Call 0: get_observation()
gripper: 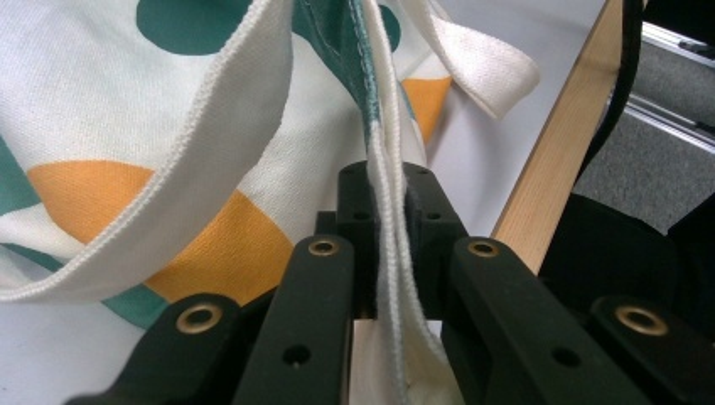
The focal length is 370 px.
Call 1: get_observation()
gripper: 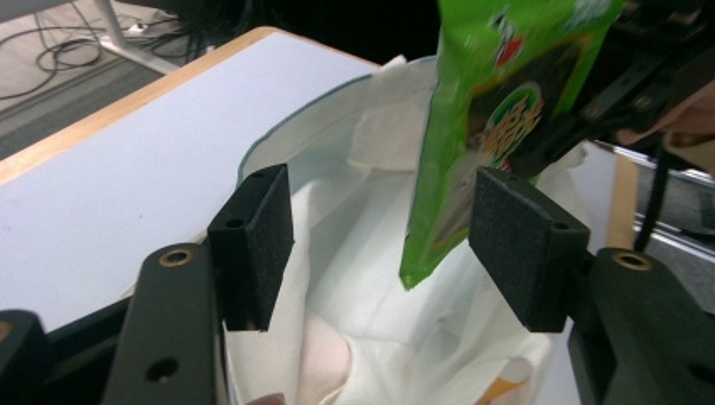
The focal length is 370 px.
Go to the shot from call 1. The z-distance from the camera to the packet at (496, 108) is 0.154 m.
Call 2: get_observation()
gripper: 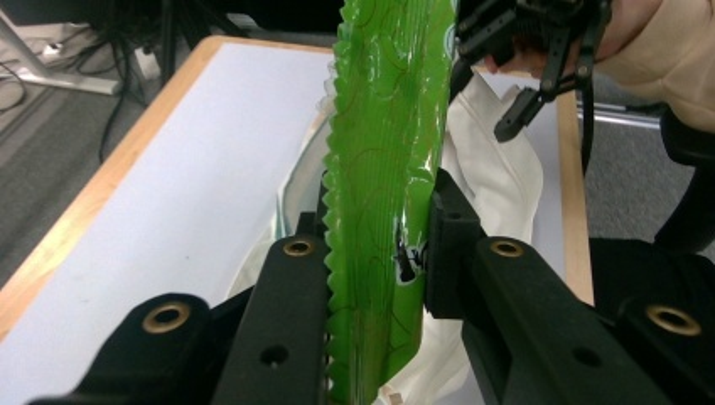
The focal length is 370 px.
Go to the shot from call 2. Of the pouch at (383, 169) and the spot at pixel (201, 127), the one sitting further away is the spot at pixel (201, 127).
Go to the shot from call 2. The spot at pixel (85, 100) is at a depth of 1.534 m.
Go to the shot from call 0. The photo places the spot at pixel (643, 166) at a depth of 1.027 m.
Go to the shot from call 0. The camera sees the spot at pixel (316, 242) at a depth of 0.079 m.
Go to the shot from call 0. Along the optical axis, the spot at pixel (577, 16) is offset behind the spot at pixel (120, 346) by 0.128 m.
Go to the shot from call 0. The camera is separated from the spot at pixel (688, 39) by 1.246 m.
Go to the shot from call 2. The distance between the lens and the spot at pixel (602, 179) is 1.185 m.
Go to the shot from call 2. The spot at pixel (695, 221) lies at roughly 0.504 m from the camera.
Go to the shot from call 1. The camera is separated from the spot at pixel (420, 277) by 0.201 m.
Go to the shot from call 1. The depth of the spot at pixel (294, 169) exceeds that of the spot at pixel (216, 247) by 0.175 m.
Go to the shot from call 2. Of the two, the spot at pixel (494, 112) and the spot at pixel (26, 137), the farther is the spot at pixel (26, 137).
